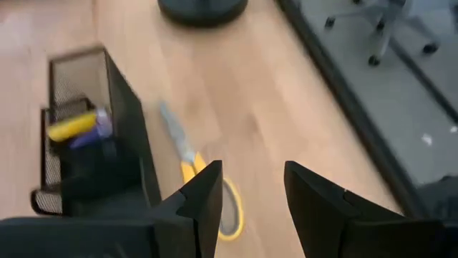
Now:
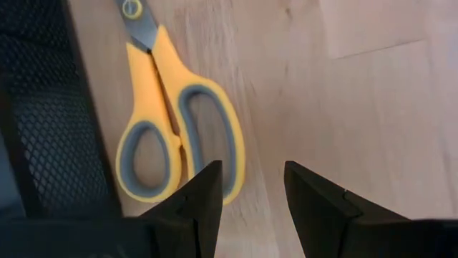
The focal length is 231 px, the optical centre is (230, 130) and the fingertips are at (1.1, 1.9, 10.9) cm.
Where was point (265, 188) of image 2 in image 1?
[257, 237]
